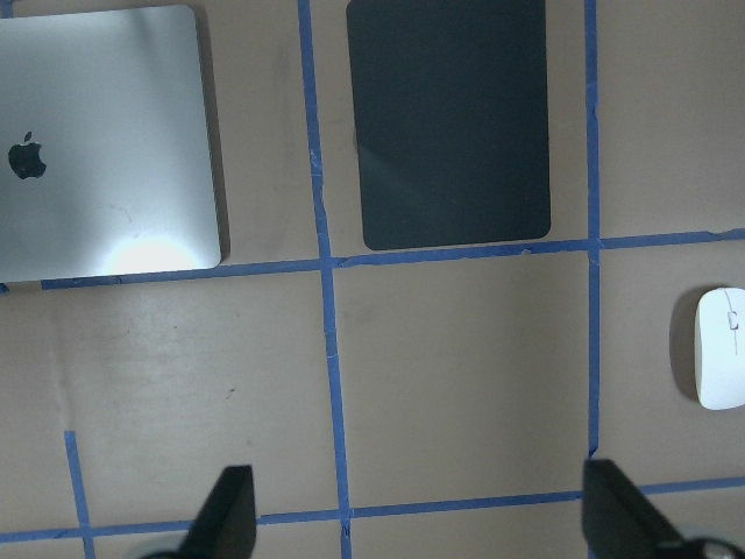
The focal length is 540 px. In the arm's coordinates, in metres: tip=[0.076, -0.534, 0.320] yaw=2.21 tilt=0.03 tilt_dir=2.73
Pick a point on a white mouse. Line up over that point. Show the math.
White mouse: at (719, 313)
Where the gripper would land: (381, 314)
Error right in the picture ≈ 0.294 m
Error up in the picture ≈ -0.005 m
Picture right, in the arm's axes = (cos(yaw), sin(yaw)) = (cos(2.21), sin(2.21)) = (-0.597, 0.803)
Picture up, in the arm's axes = (-sin(yaw), cos(yaw)) = (-0.803, -0.597)
Move = error right · picture right + error up · picture up = 0.294 · (-0.597, 0.803) + (-0.005) · (-0.803, -0.597) = (-0.172, 0.239) m
New position = tip + move = (0.076, -0.534) + (-0.172, 0.239) = (-0.096, -0.295) m
Length of the move = √((-0.172)² + 0.239²) = 0.294 m
Lined up before moving (within 0.02 m)? 0.294 ≥ 0.02, so no
